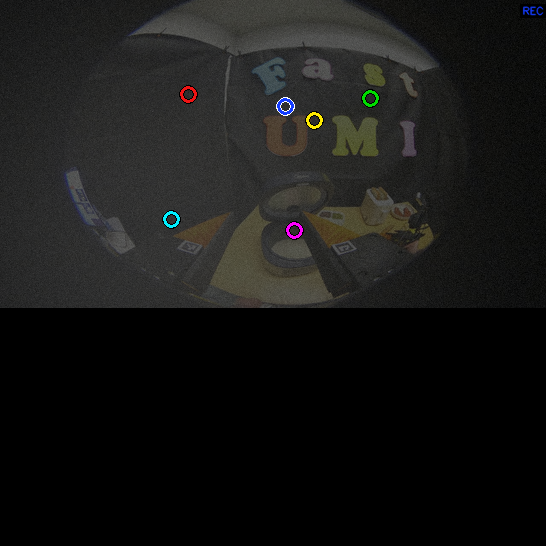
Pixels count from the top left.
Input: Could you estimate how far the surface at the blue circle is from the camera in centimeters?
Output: The camera is 85.9 centimeters from the surface at the blue circle.
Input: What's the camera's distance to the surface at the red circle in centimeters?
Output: 60.2 centimeters.
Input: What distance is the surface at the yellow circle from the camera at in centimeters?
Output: That's 81.7 centimeters.
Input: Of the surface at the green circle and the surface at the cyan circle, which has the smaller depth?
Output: The surface at the cyan circle is nearer.
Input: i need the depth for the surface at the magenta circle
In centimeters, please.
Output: Somewhere near 43.9 centimeters.
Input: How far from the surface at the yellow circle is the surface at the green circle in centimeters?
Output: About 46.7 centimeters, straight-line.
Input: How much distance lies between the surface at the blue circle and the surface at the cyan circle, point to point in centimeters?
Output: It's about 106.9 centimeters.
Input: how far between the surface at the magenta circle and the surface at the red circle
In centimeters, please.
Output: Somewhere around 94.1 centimeters.
